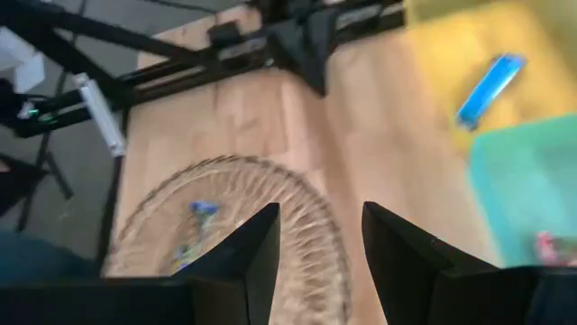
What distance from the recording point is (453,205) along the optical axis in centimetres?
36.4

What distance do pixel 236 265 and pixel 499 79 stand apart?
45.1 centimetres

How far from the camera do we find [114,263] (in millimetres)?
456

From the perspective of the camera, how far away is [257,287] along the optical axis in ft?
0.226

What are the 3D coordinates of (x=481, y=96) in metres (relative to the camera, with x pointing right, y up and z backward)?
(0.247, 0.089, -0.383)

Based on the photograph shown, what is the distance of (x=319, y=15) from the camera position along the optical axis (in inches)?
11.01

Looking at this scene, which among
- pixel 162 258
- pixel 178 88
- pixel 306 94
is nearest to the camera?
pixel 162 258

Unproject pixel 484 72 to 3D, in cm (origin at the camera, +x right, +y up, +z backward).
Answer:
(27.1, 13.0, -41.5)

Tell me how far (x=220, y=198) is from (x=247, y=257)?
40.4 centimetres

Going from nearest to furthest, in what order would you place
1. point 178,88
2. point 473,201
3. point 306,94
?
point 473,201 < point 306,94 < point 178,88

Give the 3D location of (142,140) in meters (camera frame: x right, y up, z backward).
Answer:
(-0.286, 0.044, -0.549)

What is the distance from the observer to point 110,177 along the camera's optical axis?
0.534 m

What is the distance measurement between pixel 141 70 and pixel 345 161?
1.500ft

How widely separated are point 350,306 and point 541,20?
47.5 centimetres

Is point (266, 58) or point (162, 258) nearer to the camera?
point (162, 258)

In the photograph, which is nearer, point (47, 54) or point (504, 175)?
point (504, 175)

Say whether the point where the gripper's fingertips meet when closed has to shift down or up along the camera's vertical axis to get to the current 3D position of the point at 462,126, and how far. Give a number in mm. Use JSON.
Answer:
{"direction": "up", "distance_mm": 68}

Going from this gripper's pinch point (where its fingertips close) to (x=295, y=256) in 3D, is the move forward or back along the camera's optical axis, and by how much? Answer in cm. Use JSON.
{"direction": "forward", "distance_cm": 27.8}

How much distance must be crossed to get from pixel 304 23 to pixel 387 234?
10.27 inches

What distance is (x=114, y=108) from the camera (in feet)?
1.886

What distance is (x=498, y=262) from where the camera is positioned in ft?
1.077

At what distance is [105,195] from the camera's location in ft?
1.710

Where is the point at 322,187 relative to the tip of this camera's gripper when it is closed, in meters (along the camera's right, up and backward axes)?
(0.029, -0.015, -0.310)

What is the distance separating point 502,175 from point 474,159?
0.049m

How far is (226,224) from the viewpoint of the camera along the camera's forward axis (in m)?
0.433

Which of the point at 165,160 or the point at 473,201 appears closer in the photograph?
the point at 473,201

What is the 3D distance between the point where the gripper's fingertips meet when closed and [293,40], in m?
0.218
